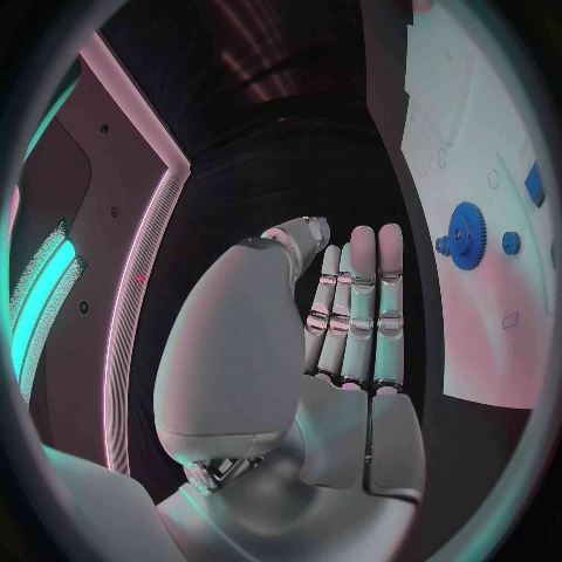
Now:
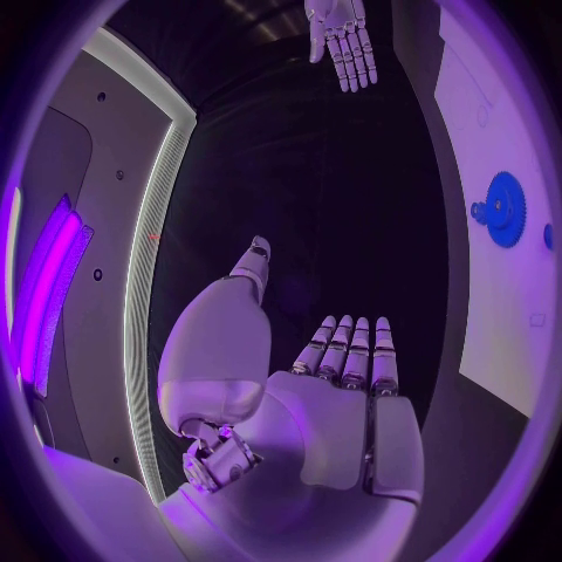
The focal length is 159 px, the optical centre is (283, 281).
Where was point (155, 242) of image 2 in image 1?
[142, 286]
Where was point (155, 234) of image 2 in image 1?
[143, 277]
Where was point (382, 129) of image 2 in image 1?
[359, 182]
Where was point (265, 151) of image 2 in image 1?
[252, 206]
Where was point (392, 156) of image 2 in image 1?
[369, 206]
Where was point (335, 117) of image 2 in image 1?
[316, 174]
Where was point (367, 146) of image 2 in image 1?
[345, 200]
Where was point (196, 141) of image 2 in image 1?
[188, 190]
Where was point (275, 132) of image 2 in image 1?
[262, 189]
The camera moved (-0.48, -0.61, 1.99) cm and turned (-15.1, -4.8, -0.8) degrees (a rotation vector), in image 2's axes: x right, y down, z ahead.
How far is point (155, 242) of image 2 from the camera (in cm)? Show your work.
Match in image 1: (142, 286)
Lens distortion: too large to triangulate
Depth by eye ≈ 107.5 cm
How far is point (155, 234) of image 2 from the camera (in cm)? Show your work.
Match in image 1: (143, 277)
Lens distortion: too large to triangulate
Depth by eye ≈ 106.8 cm
